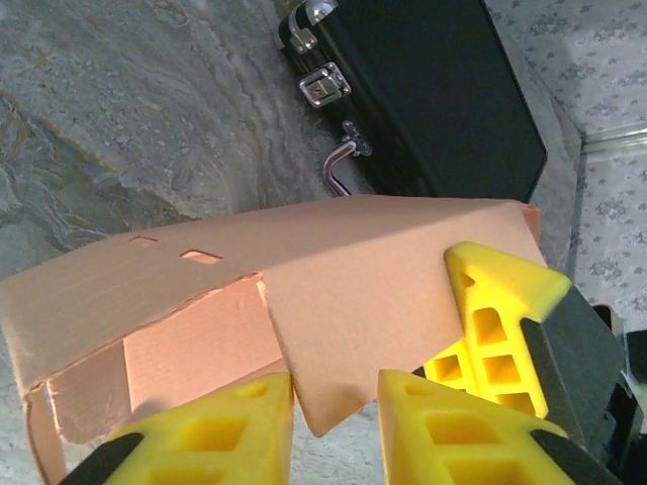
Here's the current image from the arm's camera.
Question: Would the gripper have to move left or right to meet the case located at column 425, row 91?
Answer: right

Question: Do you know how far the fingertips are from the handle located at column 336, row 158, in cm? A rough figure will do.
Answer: 25 cm

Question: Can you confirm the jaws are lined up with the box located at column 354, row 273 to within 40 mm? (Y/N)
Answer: Y

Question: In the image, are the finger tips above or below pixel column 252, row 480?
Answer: above

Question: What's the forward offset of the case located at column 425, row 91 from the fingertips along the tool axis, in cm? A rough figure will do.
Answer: 27 cm

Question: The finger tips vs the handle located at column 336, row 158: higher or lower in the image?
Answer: lower

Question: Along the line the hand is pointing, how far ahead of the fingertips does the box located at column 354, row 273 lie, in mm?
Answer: 25 mm

